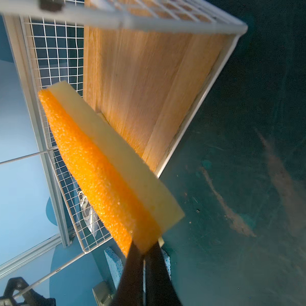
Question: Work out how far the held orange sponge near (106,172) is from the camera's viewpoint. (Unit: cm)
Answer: 8.6 centimeters

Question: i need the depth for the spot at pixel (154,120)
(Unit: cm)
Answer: 16.4 centimeters

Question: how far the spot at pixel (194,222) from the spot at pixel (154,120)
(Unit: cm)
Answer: 10.2 centimeters

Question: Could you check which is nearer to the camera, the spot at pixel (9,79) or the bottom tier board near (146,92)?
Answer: the bottom tier board near (146,92)

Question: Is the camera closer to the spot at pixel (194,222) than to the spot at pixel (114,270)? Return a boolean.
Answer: true

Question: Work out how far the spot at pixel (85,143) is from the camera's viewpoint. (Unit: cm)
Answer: 9.2 centimeters

